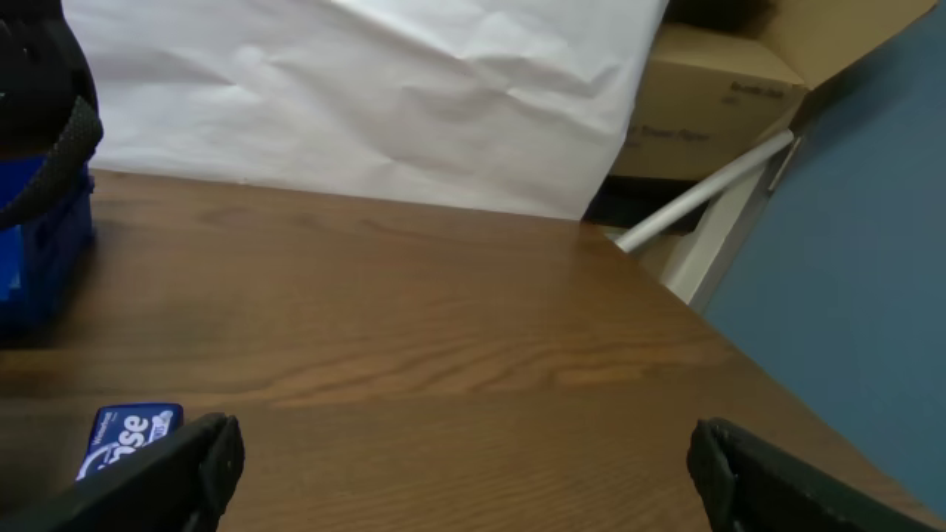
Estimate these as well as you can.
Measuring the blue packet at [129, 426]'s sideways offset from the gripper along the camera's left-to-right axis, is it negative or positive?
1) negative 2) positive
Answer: 1)
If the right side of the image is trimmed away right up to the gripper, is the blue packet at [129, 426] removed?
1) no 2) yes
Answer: 1)
